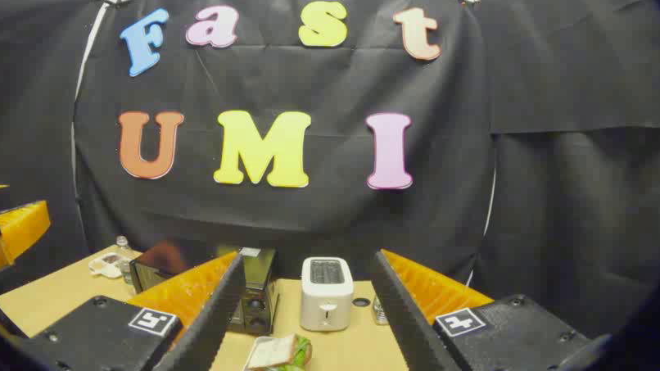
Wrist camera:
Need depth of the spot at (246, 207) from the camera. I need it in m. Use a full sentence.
Along the camera's viewing axis, the spot at (246, 207) is 0.915 m out.
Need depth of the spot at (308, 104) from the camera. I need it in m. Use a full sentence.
Along the camera's viewing axis, the spot at (308, 104) is 0.899 m out.
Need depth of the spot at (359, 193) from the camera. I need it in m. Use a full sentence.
Along the camera's viewing axis, the spot at (359, 193) is 0.924 m out.
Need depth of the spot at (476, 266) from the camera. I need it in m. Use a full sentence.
Along the camera's viewing axis, the spot at (476, 266) is 0.972 m out.
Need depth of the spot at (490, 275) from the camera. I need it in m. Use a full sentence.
Along the camera's viewing axis, the spot at (490, 275) is 0.857 m out.
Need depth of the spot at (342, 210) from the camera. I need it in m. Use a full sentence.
Along the camera's viewing axis, the spot at (342, 210) is 0.928 m out.
